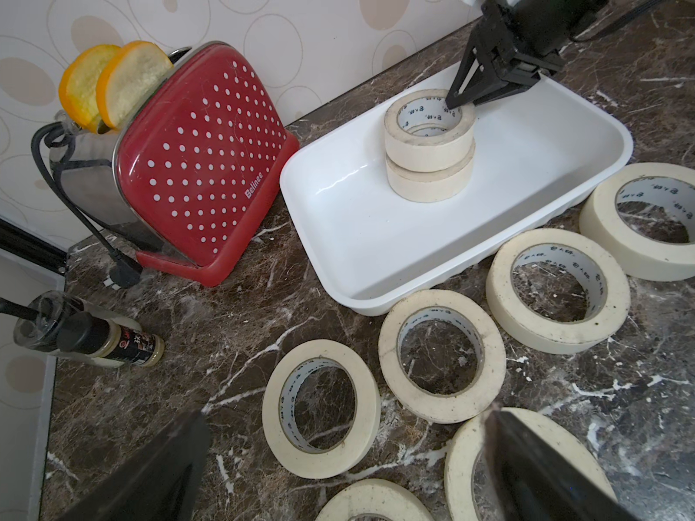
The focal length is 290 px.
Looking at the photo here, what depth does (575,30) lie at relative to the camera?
27.0 centimetres

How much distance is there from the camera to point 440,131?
40.9 centimetres

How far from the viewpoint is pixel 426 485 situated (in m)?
0.26

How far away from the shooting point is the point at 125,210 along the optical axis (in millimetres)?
319

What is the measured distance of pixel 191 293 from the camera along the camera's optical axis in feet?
1.40

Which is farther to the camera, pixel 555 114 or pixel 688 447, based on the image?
pixel 555 114

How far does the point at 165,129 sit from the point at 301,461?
333 millimetres

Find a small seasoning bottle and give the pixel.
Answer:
(112, 346)

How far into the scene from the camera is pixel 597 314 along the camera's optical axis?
26.3 cm

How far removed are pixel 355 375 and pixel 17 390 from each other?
0.52 metres

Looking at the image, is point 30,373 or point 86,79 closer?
point 86,79

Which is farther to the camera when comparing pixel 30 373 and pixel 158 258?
pixel 30 373

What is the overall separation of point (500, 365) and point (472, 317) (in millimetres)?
45

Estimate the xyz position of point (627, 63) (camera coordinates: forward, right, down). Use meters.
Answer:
(0.435, 0.416, -0.274)

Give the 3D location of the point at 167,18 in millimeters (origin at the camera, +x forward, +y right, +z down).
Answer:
(422, -262, -330)

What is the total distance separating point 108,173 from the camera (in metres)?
0.28

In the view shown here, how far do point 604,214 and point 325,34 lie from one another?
0.50 m

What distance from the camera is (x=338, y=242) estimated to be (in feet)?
1.33
